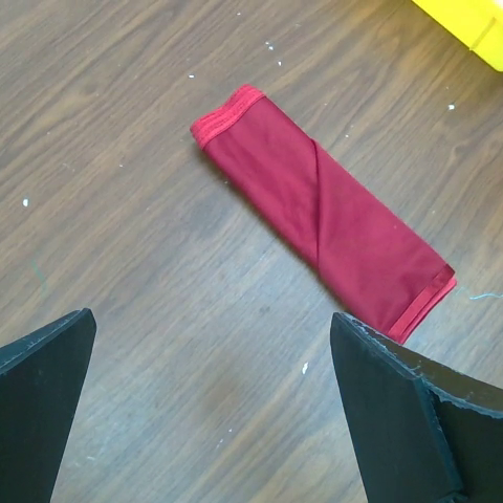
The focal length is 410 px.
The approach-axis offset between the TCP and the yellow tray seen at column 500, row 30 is 11.8 in.
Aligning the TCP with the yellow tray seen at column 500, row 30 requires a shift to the right.
